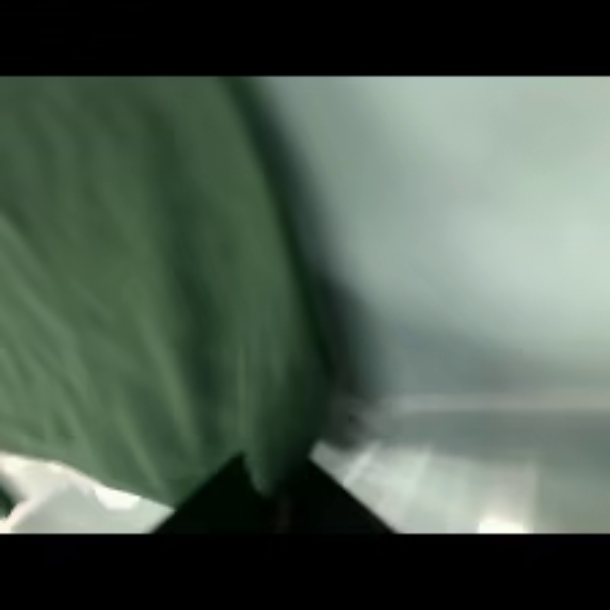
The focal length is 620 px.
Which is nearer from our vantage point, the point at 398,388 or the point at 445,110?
the point at 445,110

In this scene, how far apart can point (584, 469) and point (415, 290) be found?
0.165ft

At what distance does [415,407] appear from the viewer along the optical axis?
14.6 cm

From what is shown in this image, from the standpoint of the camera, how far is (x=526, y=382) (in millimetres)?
123

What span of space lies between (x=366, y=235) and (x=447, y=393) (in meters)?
0.04

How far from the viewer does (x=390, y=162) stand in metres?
0.11

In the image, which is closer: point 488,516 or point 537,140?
point 537,140

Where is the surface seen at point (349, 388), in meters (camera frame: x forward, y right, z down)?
(0.156, 0.021, 0.012)

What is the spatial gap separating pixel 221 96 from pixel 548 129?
6.1cm

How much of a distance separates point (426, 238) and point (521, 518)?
0.07 m

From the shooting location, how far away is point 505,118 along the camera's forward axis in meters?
0.10

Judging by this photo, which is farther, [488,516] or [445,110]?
[488,516]

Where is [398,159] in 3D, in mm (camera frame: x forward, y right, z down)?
(111, 24, -32)

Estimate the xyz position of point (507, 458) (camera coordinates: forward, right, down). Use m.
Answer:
(0.138, 0.054, 0.027)

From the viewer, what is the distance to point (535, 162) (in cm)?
9.7

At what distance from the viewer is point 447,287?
12.0cm

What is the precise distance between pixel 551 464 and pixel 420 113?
7.8cm

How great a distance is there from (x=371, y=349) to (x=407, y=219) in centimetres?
3.6

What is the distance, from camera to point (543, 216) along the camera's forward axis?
10.1cm

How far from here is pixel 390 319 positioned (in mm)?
134

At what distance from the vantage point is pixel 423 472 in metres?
0.16
